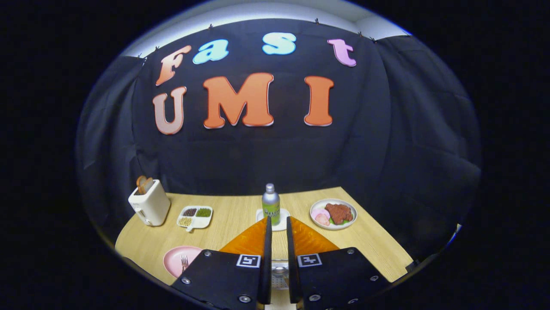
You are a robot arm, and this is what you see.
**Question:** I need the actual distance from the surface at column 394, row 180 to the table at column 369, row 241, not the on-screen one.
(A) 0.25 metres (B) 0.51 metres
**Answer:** (B)

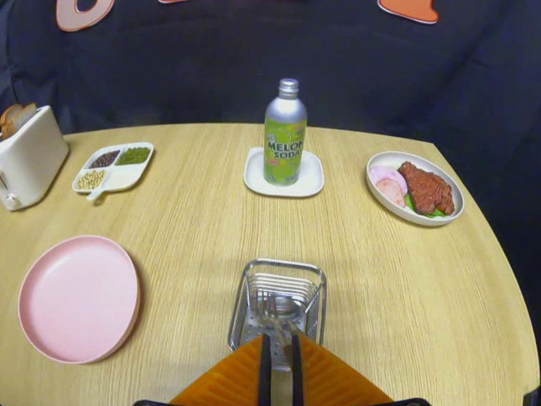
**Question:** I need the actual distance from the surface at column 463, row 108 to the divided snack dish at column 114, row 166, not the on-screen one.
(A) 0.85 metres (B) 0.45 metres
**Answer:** (A)

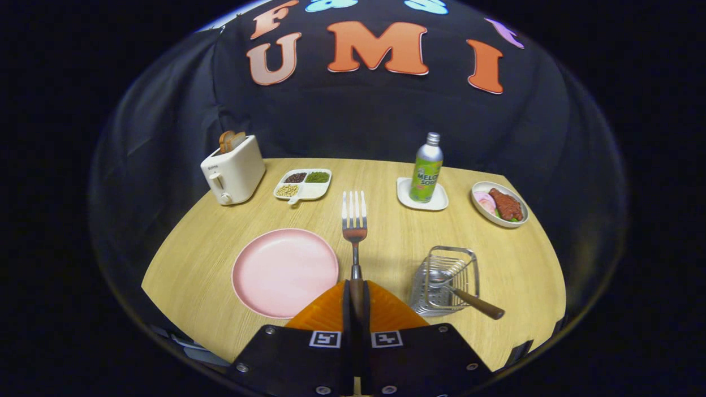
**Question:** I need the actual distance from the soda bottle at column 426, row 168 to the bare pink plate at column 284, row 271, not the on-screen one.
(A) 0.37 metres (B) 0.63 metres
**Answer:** (A)

